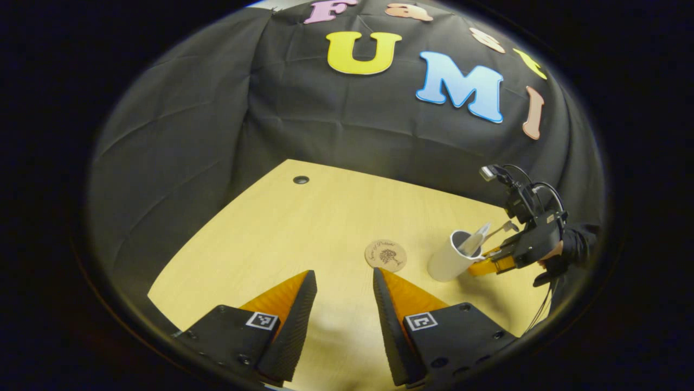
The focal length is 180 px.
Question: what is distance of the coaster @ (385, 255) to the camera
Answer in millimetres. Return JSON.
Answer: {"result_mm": 387}

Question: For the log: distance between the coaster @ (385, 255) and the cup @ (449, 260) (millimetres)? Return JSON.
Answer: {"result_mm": 152}

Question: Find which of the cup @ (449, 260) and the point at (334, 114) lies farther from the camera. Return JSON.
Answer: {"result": "point at (334, 114)"}

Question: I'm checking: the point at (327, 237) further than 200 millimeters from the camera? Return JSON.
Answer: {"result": true}

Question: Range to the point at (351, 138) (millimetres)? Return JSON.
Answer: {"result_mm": 777}

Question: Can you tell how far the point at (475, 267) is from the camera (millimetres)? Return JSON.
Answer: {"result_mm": 276}

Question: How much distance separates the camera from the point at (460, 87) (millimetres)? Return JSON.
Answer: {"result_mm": 509}

